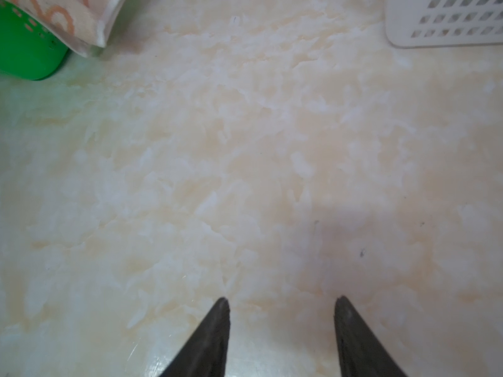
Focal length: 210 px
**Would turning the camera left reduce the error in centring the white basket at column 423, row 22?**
no

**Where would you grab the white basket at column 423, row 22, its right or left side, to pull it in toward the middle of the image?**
left

